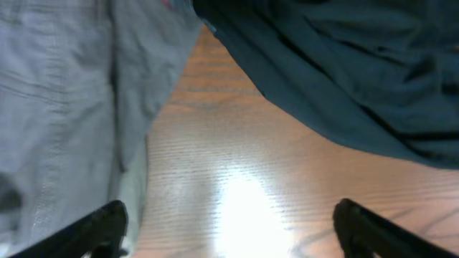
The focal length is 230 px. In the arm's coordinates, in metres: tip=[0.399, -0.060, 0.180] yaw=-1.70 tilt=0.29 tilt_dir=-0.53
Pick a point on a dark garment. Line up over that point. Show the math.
Dark garment: pixel (349, 61)
Where the gripper would land: (211, 128)
Error right in the picture ≈ 0.158 m
Error up in the picture ≈ 0.080 m
Picture right, in the arm's axes = (cos(yaw), sin(yaw)) = (cos(-1.70), sin(-1.70)) = (-0.129, -0.992)
Picture up, in the arm's axes = (-sin(yaw), cos(yaw)) = (0.992, -0.129)
Move = error right × picture right + error up × picture up = 0.158 × (-0.129, -0.992) + 0.080 × (0.992, -0.129) = (0.059, -0.167) m
New position = tip + move = (0.399, -0.060) + (0.059, -0.167) = (0.458, -0.227) m
Distance to move = √(0.059² + (-0.167)²) = 0.177 m
Lined up before moving (within 0.02 m)? 0.177 ≥ 0.02, so no
